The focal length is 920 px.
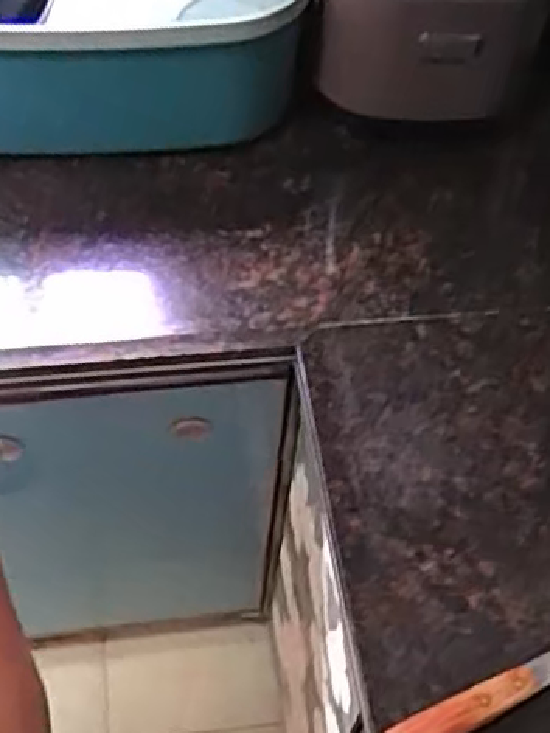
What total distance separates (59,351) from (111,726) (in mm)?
781

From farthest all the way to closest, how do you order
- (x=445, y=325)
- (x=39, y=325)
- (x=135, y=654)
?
(x=135, y=654), (x=39, y=325), (x=445, y=325)

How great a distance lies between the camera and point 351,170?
3.008ft

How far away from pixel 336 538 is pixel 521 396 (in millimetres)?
205

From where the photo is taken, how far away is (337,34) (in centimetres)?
90.2

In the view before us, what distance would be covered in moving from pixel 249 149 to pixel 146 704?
87.0 cm

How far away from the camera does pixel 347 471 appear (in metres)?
0.743

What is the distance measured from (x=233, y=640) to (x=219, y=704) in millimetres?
95

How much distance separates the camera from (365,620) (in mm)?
666

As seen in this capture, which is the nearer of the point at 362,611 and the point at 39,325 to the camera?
the point at 362,611

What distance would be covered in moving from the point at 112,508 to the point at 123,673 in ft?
1.016

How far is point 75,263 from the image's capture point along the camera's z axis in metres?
0.859

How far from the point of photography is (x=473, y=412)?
78.1 centimetres

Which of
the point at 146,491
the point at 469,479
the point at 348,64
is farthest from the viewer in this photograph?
the point at 146,491

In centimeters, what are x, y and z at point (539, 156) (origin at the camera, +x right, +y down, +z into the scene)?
(32.5, -25.8, 115.1)

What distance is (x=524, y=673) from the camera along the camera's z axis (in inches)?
25.11

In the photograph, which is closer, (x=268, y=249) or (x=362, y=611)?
(x=362, y=611)

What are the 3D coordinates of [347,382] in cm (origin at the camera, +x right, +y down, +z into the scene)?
(6.2, 1.4, 79.4)

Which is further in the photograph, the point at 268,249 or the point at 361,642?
the point at 268,249

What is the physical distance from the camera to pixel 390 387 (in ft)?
2.619

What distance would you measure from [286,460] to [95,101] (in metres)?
0.440

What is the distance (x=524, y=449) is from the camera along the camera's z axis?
76.4 cm

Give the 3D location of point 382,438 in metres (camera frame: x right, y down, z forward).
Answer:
(0.088, 0.059, 0.755)
